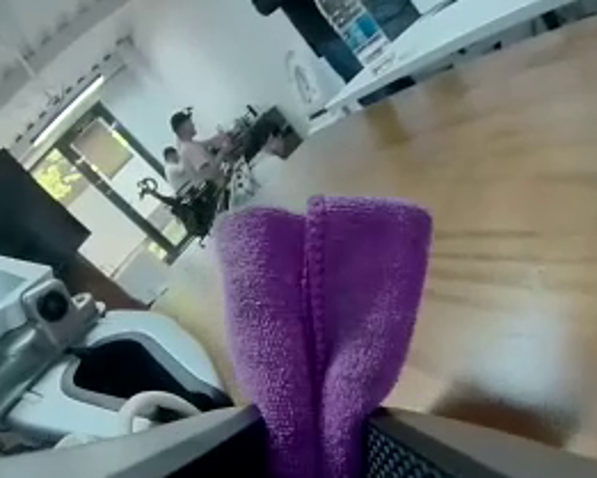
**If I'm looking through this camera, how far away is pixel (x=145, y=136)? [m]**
4.42 metres

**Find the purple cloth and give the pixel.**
(x=321, y=328)

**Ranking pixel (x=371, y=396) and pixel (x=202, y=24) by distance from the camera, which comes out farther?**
Pixel (x=202, y=24)

